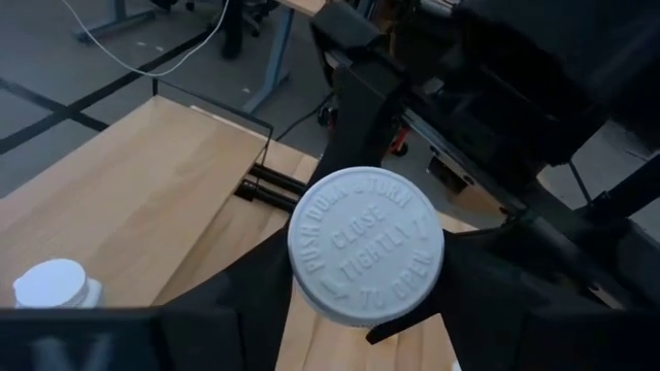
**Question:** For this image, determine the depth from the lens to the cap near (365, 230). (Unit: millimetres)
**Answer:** Around 93 mm

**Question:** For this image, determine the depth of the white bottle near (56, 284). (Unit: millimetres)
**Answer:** Around 235 mm

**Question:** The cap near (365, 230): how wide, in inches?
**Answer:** Around 1.7 in

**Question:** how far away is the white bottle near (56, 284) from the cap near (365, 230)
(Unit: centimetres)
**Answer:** Around 25.6 cm

